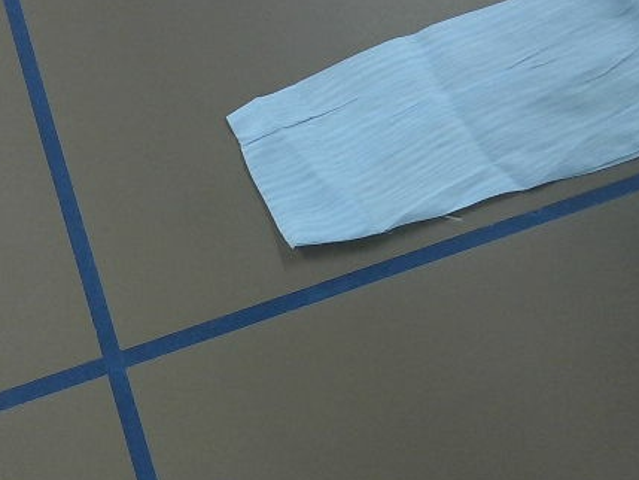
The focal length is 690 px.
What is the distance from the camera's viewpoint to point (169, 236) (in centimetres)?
40.5

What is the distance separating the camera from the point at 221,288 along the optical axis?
39.8 centimetres

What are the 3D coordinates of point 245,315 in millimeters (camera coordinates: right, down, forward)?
(-43, 43, 395)

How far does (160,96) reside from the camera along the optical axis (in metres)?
0.433

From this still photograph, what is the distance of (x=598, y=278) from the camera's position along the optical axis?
0.420 m

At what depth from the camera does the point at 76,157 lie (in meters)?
0.415

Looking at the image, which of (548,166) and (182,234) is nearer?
(182,234)

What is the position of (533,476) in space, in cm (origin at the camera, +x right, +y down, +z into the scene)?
(11.6, 12.8, 38.1)

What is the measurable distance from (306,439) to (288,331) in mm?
59

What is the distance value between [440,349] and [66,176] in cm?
24.3

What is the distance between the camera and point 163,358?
0.383m

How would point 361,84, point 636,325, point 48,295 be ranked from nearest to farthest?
point 48,295 < point 636,325 < point 361,84

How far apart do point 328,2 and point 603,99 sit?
0.625 feet

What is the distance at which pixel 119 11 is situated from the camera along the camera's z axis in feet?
1.473

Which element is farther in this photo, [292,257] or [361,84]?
[361,84]

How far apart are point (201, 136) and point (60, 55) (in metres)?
0.107

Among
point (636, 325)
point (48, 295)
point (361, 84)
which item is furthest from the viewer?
point (361, 84)

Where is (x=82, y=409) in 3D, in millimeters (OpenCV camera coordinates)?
(-128, 92, 370)

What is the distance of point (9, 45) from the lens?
1.425 feet

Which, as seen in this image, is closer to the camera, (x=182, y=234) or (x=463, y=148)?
(x=182, y=234)

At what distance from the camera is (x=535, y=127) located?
44.6cm

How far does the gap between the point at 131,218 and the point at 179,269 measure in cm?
4.3

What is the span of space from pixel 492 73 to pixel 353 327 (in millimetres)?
191
